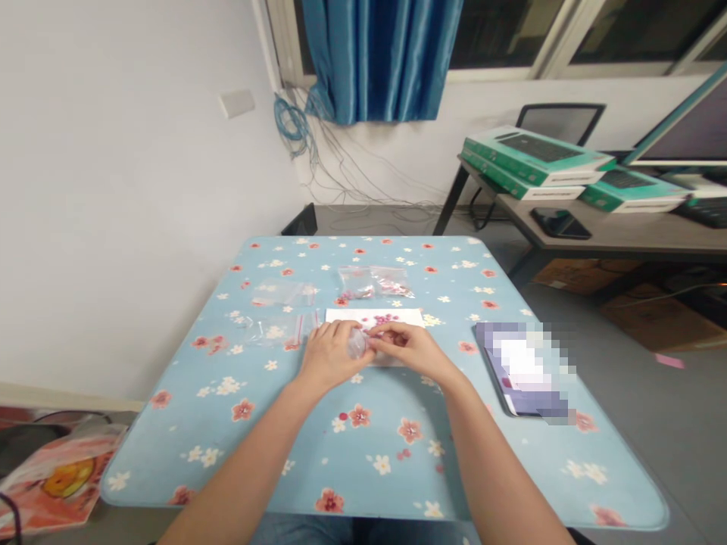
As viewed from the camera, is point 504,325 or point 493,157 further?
point 493,157

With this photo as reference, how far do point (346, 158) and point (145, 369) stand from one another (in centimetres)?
197.7

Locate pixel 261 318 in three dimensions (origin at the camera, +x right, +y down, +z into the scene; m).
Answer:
(-0.183, 0.110, 0.417)

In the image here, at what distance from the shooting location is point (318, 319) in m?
0.418

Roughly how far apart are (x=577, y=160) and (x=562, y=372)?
0.685m

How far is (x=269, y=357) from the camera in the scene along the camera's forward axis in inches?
14.35

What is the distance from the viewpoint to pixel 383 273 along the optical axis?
522 millimetres

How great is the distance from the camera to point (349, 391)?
333mm

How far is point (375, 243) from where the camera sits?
61.1cm

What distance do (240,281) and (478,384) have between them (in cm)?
47.9

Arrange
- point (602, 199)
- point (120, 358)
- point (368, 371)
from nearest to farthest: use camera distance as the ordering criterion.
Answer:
point (368, 371) → point (120, 358) → point (602, 199)

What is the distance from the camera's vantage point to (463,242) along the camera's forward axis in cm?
62.3

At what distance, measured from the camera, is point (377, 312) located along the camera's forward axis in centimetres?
44.1

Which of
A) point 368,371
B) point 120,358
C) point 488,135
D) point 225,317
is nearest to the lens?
point 368,371

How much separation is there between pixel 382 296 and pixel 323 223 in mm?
1560

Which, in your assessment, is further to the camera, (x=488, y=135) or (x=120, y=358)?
(x=488, y=135)

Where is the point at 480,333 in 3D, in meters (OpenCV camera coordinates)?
(0.193, 0.136, 0.422)

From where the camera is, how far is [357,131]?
1.660m

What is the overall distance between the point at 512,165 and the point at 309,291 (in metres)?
0.766

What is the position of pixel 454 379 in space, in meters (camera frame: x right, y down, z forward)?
(0.103, 0.165, 0.288)

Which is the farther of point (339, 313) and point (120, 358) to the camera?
point (120, 358)

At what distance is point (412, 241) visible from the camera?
0.627 m

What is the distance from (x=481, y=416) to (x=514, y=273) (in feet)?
1.606
